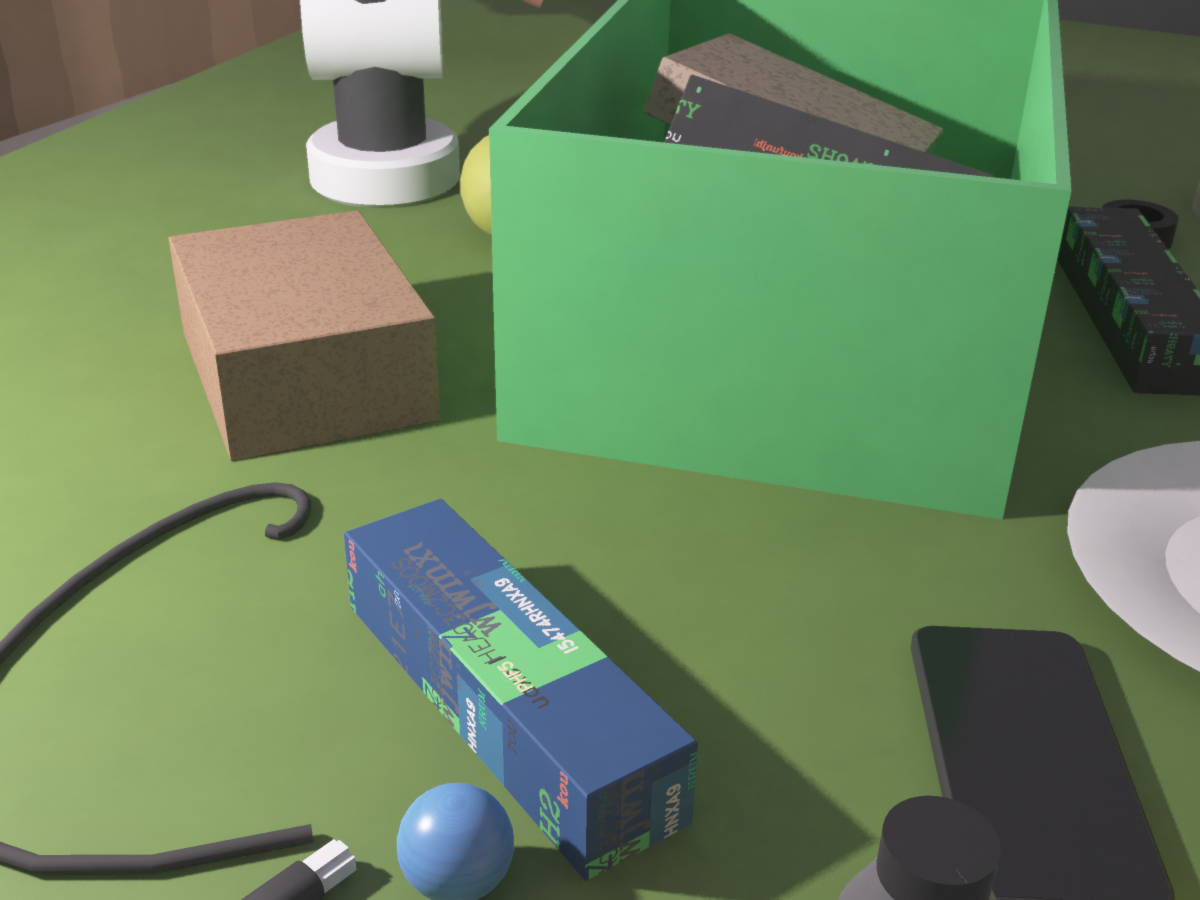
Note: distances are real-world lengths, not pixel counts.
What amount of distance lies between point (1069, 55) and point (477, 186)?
73.4 cm

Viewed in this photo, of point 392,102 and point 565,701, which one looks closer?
point 565,701

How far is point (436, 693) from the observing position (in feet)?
1.808

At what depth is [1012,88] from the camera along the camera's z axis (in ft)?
3.065

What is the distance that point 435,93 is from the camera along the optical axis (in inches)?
48.16

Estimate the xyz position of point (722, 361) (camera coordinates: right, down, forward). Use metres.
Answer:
(0.060, -0.043, 0.672)

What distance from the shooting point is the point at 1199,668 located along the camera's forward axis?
56.3 cm

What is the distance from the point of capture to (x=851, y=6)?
3.063ft

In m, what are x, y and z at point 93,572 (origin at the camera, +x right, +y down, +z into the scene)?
(-0.227, 0.055, 0.620)

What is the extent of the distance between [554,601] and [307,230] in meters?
0.309

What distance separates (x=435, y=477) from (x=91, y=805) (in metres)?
0.246

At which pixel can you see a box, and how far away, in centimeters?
[1135, 297], 80.4 centimeters

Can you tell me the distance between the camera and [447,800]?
462 mm

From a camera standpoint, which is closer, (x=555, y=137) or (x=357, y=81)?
(x=555, y=137)

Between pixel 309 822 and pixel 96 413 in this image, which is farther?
pixel 96 413

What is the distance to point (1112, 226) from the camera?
894 millimetres

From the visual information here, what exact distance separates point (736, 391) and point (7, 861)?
0.378m

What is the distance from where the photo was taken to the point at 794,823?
0.508 m
